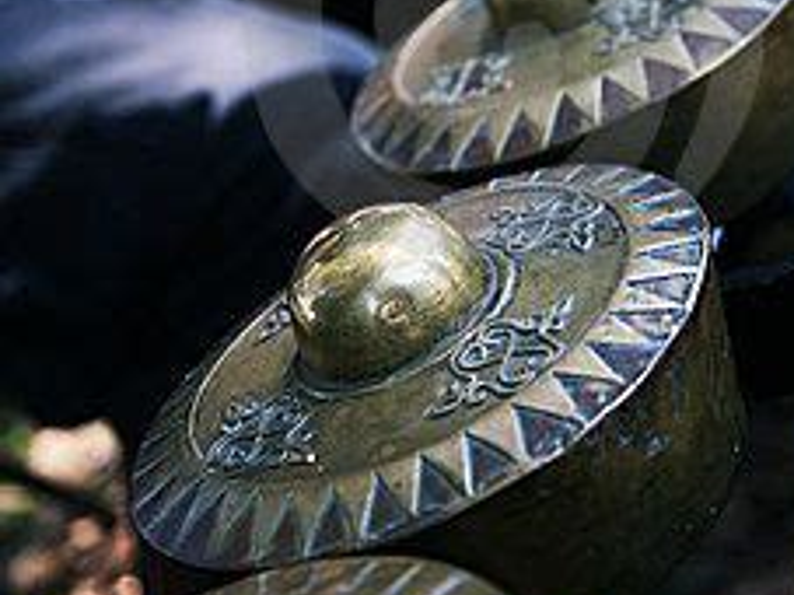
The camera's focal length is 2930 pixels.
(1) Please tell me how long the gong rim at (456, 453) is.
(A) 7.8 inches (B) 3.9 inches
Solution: A
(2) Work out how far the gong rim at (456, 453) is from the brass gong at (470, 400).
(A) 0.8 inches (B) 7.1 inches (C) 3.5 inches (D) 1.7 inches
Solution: A
